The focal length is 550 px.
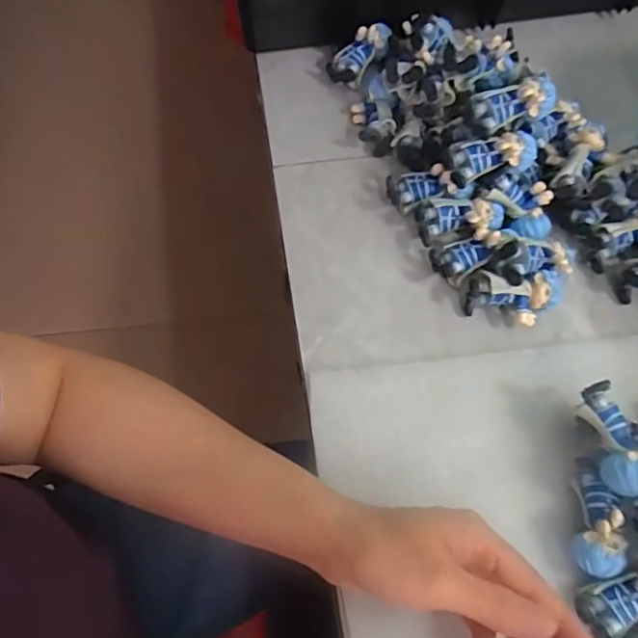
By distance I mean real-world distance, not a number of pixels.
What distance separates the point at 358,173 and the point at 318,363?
160 mm

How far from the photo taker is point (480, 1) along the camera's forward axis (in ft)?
1.510

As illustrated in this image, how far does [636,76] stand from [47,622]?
23.40 inches

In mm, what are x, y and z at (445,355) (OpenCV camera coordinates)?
(85, 24, 370)

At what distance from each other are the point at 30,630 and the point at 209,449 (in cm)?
11.5

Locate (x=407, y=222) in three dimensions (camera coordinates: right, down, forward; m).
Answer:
(0.066, -0.072, 0.411)

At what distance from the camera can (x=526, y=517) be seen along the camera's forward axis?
1.092 ft

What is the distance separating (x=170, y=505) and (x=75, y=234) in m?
1.671

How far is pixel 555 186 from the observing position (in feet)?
1.276

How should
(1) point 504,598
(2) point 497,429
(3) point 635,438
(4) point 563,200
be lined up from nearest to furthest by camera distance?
1. (1) point 504,598
2. (3) point 635,438
3. (2) point 497,429
4. (4) point 563,200

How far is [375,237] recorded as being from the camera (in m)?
0.405

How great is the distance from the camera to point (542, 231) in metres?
0.387

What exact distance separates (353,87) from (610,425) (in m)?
0.316

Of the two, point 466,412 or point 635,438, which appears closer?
point 635,438

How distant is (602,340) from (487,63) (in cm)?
21.6

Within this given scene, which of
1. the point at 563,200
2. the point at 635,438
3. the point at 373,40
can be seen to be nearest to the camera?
the point at 635,438

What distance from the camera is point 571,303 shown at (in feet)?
1.291

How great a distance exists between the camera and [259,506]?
0.952ft

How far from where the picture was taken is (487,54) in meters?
0.400

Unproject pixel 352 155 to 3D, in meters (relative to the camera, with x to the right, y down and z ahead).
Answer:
(0.026, -0.129, 0.434)

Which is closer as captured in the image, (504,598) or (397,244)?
(504,598)

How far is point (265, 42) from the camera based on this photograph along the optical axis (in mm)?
462

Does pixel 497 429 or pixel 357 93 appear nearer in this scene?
pixel 497 429
